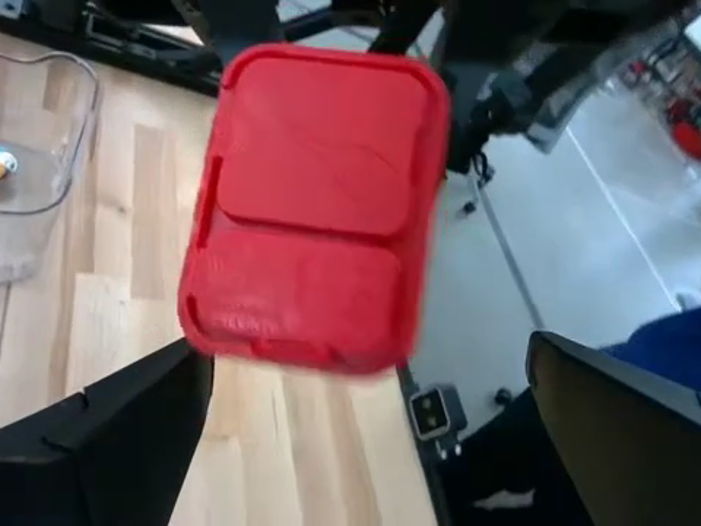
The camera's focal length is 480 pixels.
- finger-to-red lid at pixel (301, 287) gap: 2.9 centimetres
